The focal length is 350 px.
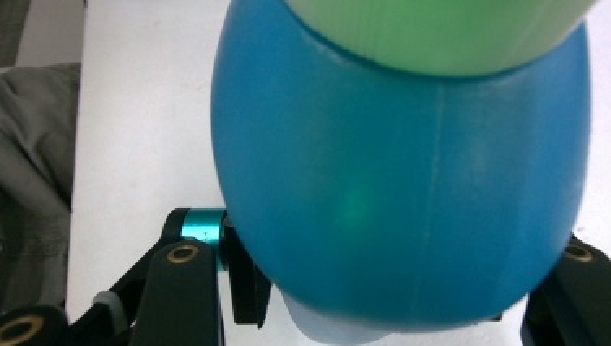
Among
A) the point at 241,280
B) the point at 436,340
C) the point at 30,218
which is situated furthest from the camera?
the point at 30,218

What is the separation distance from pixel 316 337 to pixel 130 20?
0.293m

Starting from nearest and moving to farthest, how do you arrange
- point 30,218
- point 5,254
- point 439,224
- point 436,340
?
point 439,224
point 436,340
point 5,254
point 30,218

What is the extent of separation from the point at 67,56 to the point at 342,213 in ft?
4.710

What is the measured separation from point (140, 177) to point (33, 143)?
4.56 inches

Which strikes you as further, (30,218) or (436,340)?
(30,218)

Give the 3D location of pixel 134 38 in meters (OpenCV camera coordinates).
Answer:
(-0.143, -0.113, 0.297)

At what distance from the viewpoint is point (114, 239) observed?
0.737 feet

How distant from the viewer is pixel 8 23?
127.0 cm

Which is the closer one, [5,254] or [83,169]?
[83,169]

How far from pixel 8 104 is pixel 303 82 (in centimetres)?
34.3

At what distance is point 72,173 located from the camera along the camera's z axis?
298 mm

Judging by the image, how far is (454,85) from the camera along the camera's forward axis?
44 mm

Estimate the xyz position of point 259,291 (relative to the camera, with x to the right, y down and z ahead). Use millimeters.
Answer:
(-12, 31, 93)

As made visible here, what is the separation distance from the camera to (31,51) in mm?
1202

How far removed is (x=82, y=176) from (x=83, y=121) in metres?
0.046

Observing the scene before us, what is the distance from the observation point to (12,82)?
0.311 metres

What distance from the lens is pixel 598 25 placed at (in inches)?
10.90

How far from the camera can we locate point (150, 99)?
0.269 m

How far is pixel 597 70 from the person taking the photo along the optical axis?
258 millimetres

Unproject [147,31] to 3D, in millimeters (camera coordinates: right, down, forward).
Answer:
(-133, -119, 299)

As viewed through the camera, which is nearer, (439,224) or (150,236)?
(439,224)

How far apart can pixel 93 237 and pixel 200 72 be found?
0.140 m
